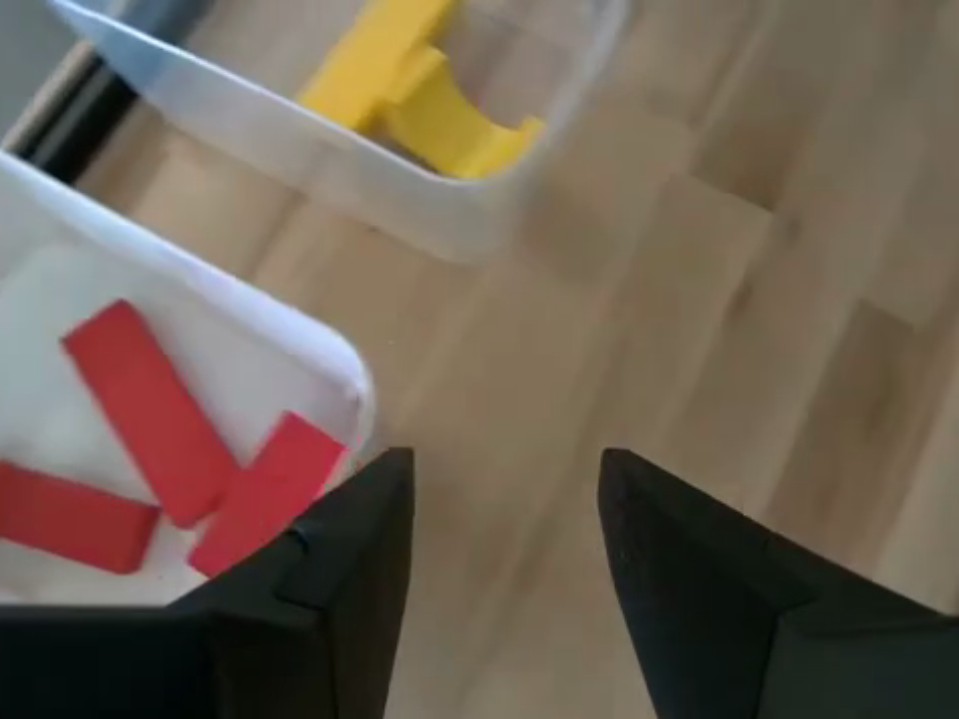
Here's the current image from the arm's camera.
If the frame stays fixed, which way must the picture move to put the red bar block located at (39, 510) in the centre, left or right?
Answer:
right
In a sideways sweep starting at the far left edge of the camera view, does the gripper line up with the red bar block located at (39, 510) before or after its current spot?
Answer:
before
